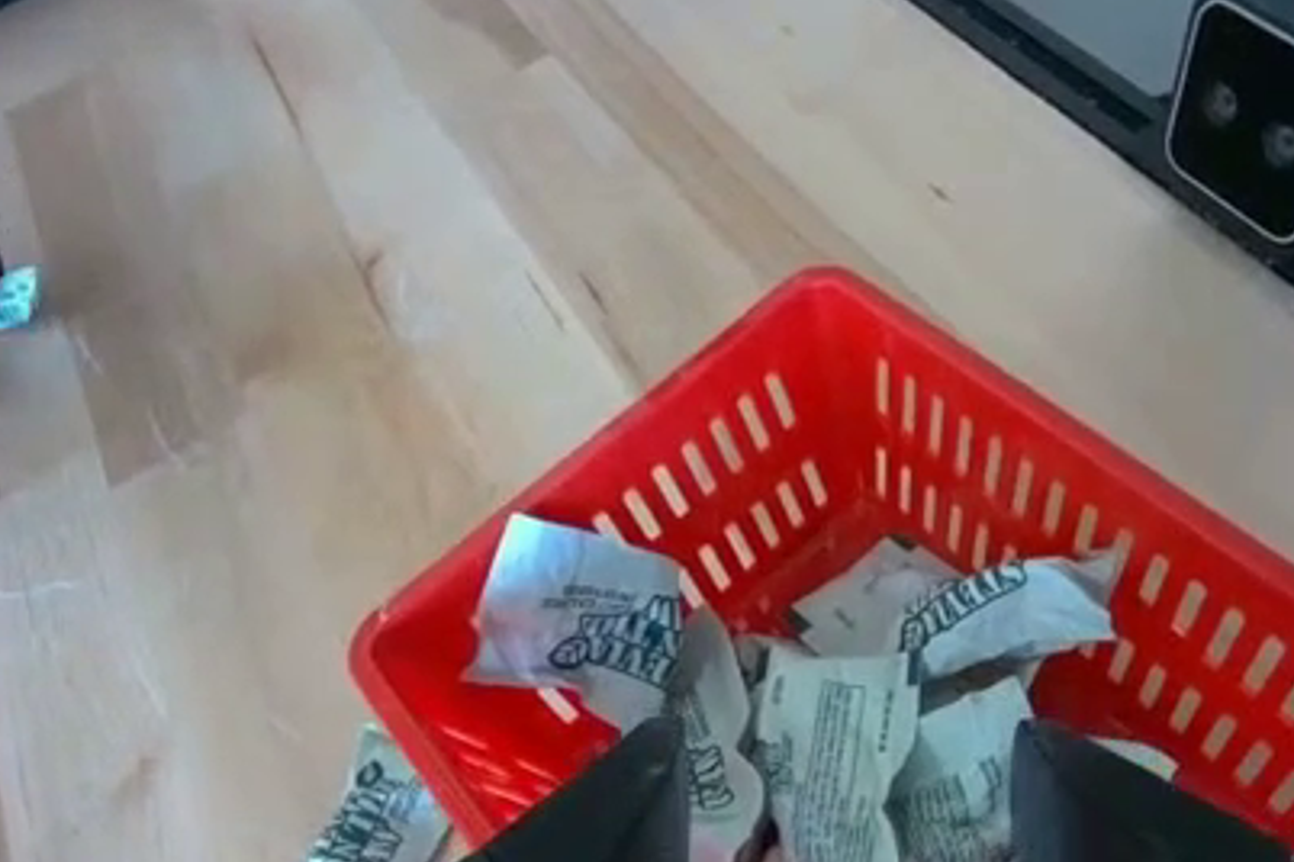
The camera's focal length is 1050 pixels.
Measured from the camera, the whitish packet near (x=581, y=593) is 186 mm away.
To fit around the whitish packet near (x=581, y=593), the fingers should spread 37 mm.
